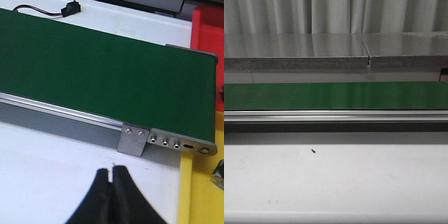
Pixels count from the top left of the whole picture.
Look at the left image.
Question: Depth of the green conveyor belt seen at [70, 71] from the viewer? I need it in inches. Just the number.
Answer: 15.0

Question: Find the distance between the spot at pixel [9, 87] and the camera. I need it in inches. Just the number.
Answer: 14.0

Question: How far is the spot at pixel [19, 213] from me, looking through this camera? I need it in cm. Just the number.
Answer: 34.0

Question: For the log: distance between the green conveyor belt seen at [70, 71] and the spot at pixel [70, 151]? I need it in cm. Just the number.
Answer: 10.8

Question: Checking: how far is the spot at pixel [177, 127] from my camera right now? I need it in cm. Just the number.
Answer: 34.7

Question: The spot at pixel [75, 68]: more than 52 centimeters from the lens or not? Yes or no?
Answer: no

